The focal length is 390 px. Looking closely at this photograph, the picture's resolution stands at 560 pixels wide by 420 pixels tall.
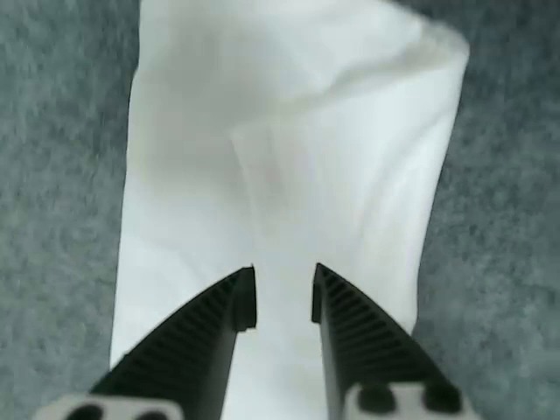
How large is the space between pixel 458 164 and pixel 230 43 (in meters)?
0.110

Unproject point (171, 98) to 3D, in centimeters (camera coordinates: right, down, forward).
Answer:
(-4.9, -5.1, 17.9)

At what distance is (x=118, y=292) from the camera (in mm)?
202

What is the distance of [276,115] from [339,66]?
0.033 meters

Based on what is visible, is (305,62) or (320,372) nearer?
(305,62)

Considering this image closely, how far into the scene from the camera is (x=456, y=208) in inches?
6.74

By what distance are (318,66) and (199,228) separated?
9.1cm

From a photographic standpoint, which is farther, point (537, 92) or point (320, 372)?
point (320, 372)

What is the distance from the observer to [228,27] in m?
0.170

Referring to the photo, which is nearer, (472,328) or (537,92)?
(537,92)

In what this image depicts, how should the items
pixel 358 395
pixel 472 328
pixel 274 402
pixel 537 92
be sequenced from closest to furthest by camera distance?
1. pixel 358 395
2. pixel 537 92
3. pixel 472 328
4. pixel 274 402

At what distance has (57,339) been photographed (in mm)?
212

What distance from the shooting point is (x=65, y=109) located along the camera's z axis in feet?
0.613

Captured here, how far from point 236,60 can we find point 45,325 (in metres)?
0.170

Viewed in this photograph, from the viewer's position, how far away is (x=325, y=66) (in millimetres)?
167

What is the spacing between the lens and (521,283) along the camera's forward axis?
0.174 meters

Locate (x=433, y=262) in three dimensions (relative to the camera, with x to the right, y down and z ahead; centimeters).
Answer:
(6.9, 2.3, 17.7)

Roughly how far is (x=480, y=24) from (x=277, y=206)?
0.111 m

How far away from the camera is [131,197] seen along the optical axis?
0.191m

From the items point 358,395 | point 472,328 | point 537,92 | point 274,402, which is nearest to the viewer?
point 358,395

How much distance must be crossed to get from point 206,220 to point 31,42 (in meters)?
0.116

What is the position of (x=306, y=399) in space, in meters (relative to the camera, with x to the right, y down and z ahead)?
(0.014, 0.094, 0.198)

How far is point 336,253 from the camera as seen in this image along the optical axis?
7.16 inches
